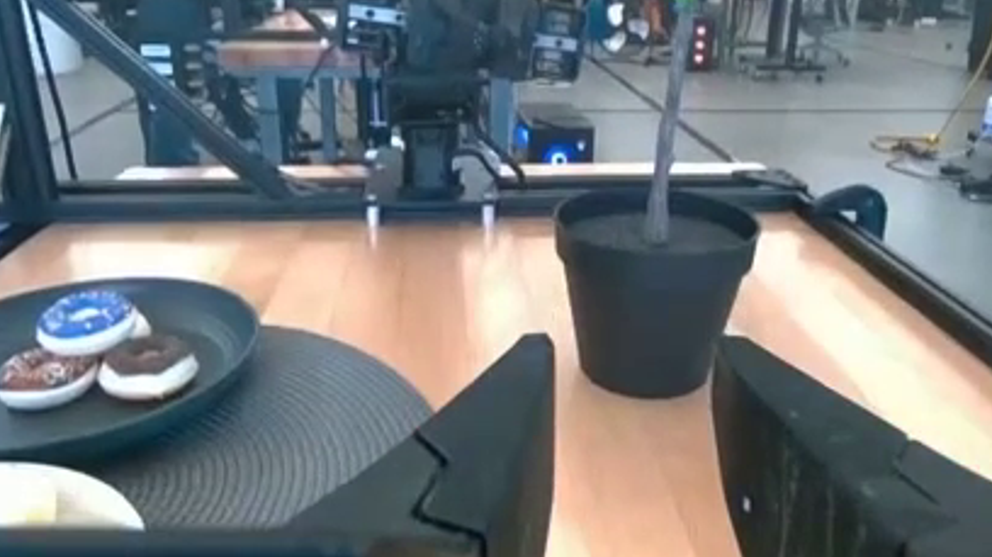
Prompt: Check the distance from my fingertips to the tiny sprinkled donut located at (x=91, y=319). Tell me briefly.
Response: It measures 429 millimetres.

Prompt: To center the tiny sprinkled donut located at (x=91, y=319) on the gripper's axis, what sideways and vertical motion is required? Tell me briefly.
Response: Move the gripper 271 millimetres left and 131 millimetres down.

